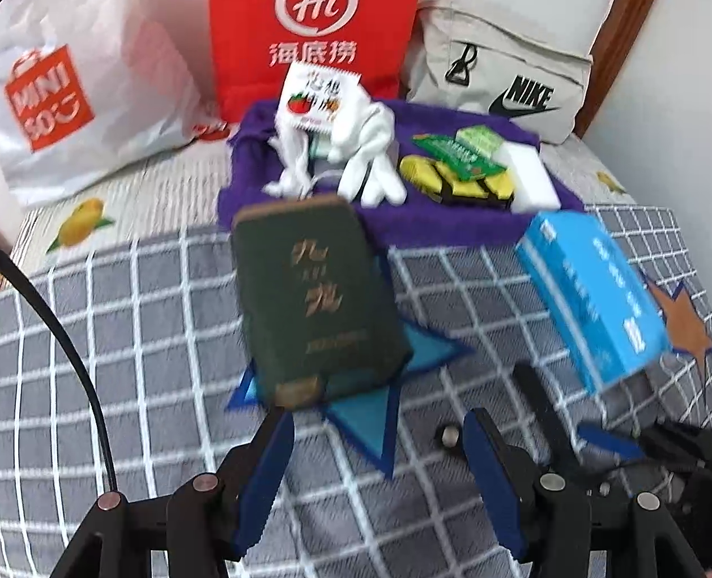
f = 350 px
Question: Check if the point at x=598, y=248 is closer to camera than the point at x=427, y=97. True or false?
Answer: true

Question: Tell me if the point at x=500, y=245 is beyond 20 inches from the camera. True or false?
Answer: false

Question: How far is the point at x=457, y=242 from where the picture was taken?
Answer: 11.4 inches

Question: Find the distance between the point at x=301, y=281 and the camera.
Answer: 7.3 inches

Question: Where along the depth axis is the point at x=379, y=185, counting from the camera?
Answer: 11.4 inches

Question: Checking: how far is the point at x=226, y=138 from the point at x=379, y=185?
Answer: 8.1 inches

Question: Estimate, in the real 3D scene, the distance from the point at x=598, y=248 to the point at x=500, y=245.
Answer: 3.7 inches

